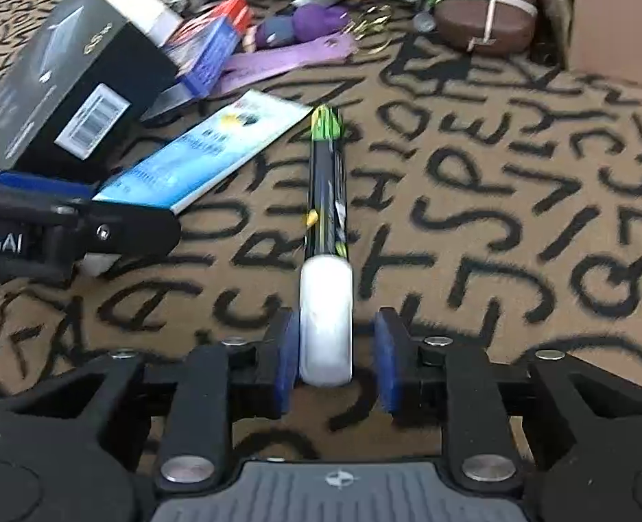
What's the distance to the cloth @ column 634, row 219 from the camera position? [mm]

184 mm

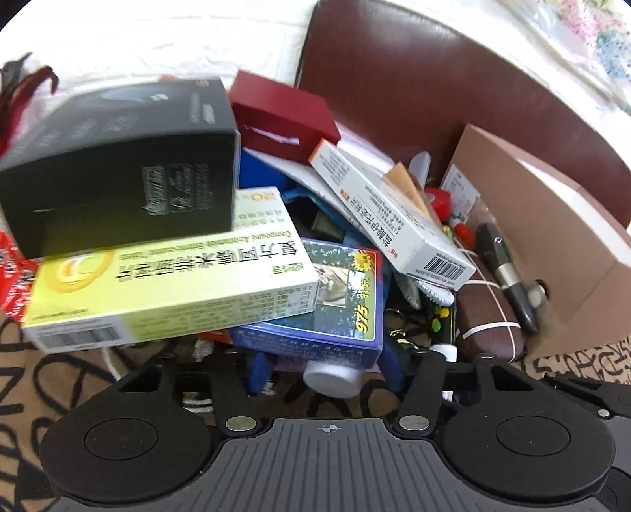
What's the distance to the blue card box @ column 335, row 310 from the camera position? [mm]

113 mm

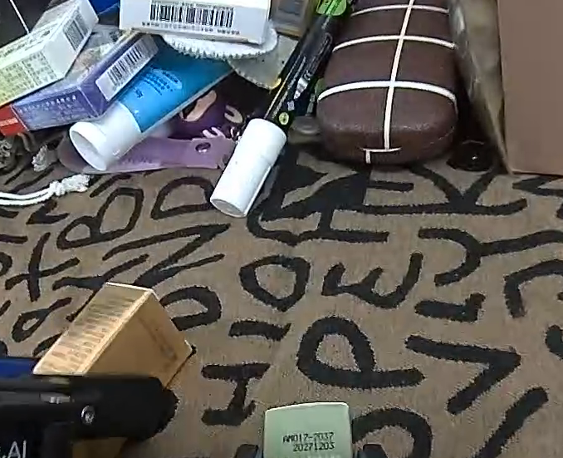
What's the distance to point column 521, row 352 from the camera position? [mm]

176 mm

